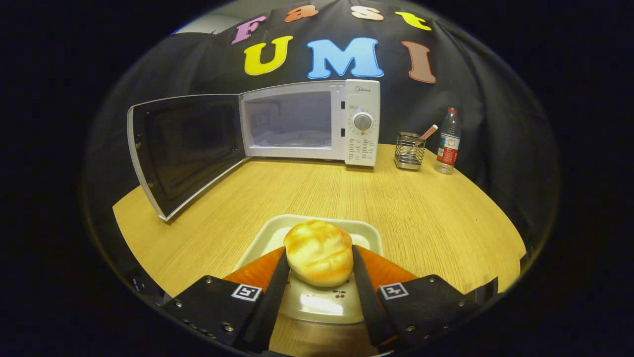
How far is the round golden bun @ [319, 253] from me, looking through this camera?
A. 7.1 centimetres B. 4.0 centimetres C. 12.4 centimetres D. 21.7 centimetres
C. 12.4 centimetres
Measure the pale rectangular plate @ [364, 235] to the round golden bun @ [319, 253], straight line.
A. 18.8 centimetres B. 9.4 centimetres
B. 9.4 centimetres
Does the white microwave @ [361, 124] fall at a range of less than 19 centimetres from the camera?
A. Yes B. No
B. No
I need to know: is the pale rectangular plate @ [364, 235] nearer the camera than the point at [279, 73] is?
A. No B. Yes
B. Yes
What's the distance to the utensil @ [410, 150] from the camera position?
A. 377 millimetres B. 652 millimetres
A. 377 millimetres
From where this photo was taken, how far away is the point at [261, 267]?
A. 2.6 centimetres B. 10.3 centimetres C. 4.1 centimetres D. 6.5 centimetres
B. 10.3 centimetres
